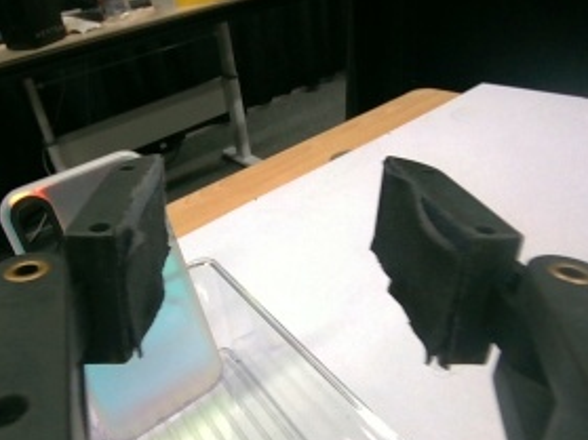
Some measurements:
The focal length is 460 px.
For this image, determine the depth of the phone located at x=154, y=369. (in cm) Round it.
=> About 24cm from the camera.
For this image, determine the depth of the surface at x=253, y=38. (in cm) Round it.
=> About 230cm from the camera.
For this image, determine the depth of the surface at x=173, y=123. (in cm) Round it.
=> About 181cm from the camera.
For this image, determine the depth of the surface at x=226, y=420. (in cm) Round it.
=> About 25cm from the camera.
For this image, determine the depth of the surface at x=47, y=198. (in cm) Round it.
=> About 20cm from the camera.
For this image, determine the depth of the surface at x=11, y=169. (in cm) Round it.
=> About 154cm from the camera.
